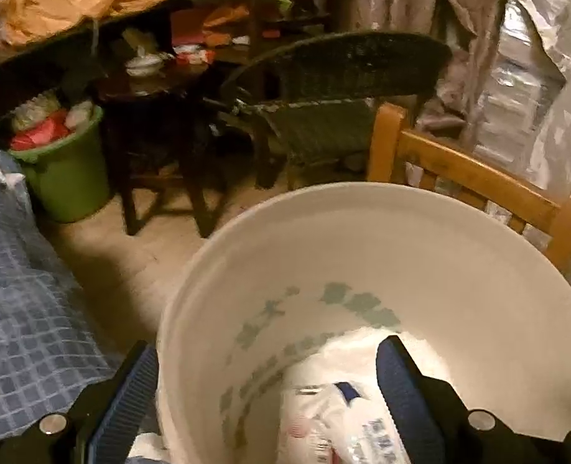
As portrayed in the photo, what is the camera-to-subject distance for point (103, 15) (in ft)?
3.079

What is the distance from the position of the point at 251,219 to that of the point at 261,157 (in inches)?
39.78

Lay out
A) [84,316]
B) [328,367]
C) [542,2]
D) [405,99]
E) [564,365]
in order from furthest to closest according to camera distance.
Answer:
[405,99] → [542,2] → [328,367] → [84,316] → [564,365]

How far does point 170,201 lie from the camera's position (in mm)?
1208

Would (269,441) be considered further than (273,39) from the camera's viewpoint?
No

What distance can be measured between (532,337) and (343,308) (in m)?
0.177

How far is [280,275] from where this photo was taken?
0.294m

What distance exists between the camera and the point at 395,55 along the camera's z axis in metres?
0.616

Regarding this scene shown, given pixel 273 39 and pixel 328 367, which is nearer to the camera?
pixel 328 367

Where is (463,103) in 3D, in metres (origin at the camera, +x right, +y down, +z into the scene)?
(0.479, -0.349, 0.911)

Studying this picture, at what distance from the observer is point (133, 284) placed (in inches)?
37.02

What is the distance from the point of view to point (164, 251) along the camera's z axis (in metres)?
1.033

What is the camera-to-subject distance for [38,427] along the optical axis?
2.48 inches

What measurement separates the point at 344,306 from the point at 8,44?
4.950 feet

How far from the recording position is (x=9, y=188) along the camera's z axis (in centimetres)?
54.5

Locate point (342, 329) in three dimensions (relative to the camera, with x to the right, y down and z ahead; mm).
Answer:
(56, 95, 364)

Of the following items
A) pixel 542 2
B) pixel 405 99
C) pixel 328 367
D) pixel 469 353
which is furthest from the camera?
pixel 405 99

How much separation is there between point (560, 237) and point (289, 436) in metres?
0.312

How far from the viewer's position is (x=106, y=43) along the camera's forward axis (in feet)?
3.391

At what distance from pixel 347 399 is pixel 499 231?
0.192 m

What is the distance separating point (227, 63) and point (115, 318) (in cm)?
75.6

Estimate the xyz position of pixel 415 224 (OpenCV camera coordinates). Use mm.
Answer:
(98, -6, 279)

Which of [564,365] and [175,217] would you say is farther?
[175,217]
